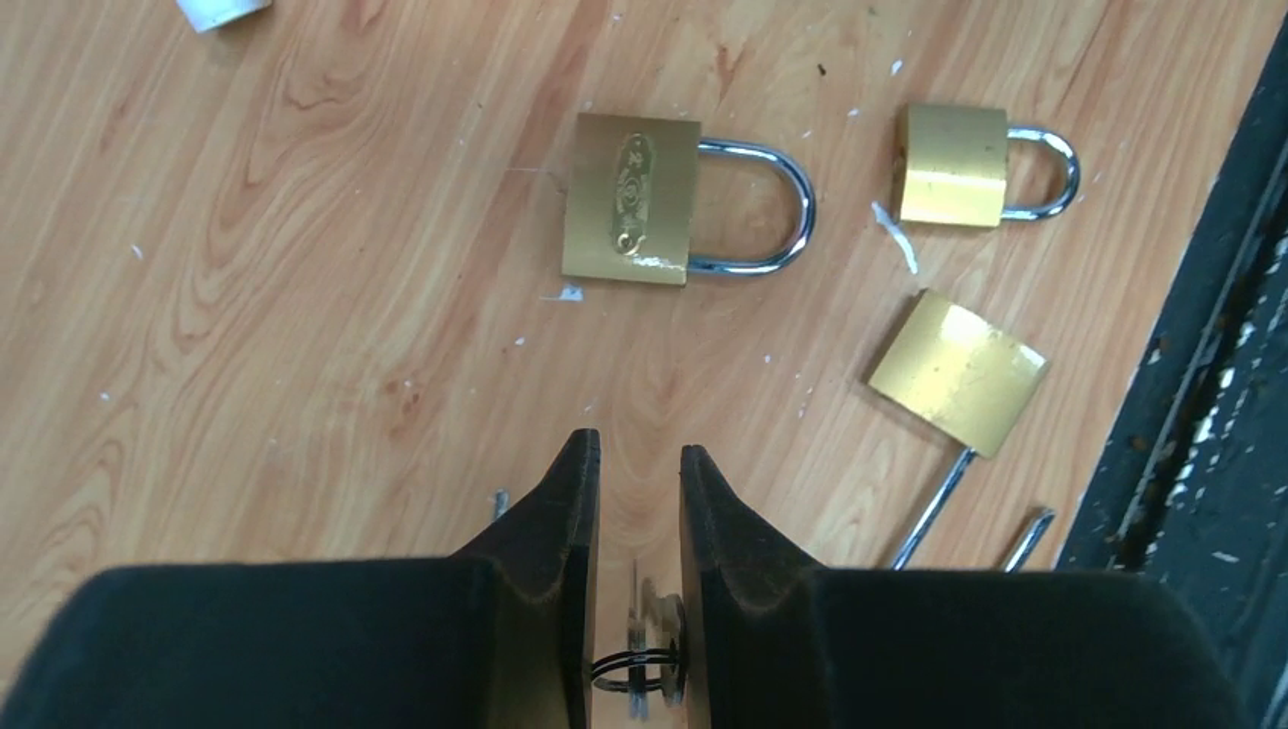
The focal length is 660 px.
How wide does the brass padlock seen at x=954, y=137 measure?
4.5 centimetres
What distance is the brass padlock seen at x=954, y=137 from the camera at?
25.3 centimetres
